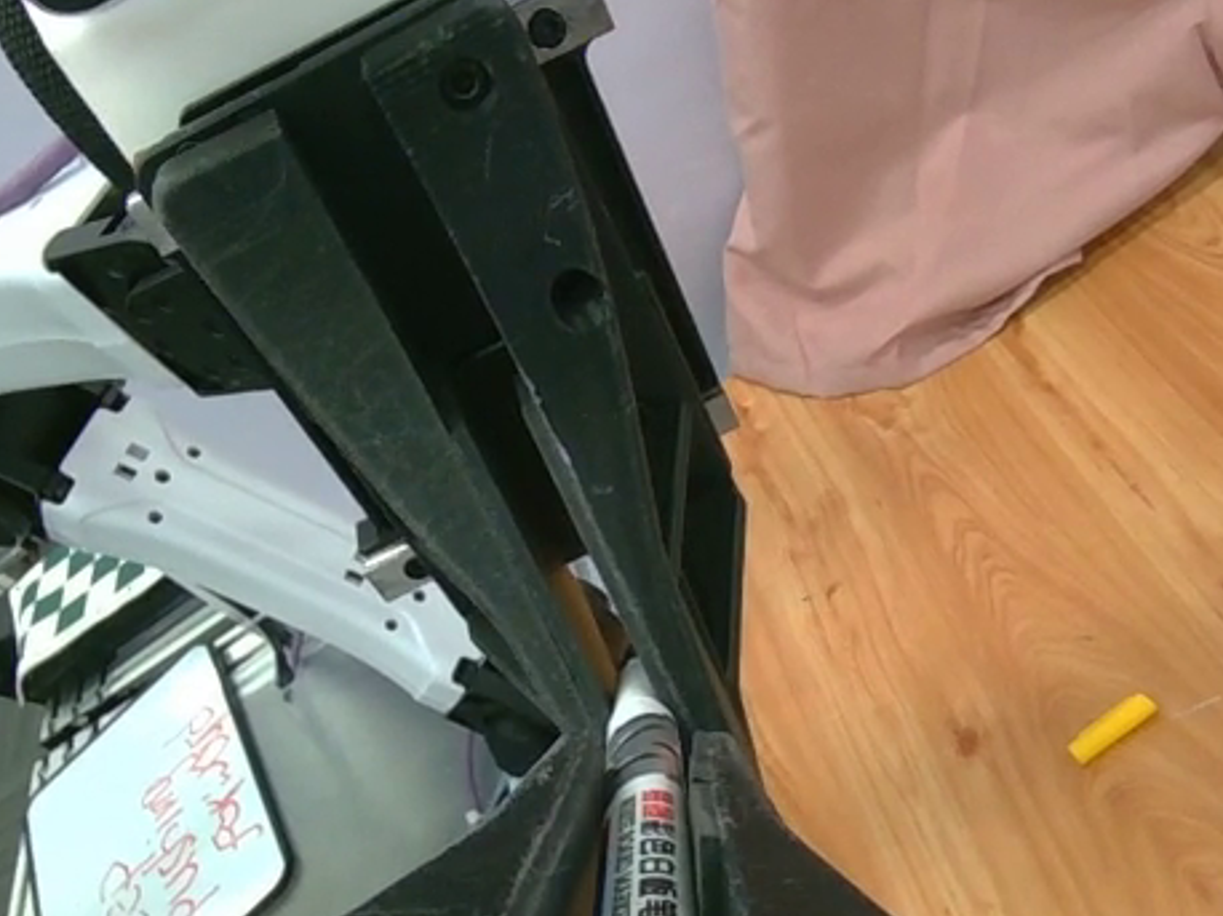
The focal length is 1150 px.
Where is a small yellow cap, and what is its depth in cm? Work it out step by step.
Pixel: (1133, 711)
Edges: (1073, 756), (1151, 700)
Size in pixels = √((1151 - 1073)² + (756 - 700)²) = 96 px
True size ≈ 4.2 cm
Distance from the camera = focal length · true size / size in pixels = 1150 · 4.2 / 96 = 50.3 cm
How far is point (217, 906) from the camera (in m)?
0.76
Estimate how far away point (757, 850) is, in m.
0.10
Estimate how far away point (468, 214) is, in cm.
16.4
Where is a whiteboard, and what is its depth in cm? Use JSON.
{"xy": [158, 850], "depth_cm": 82.5}
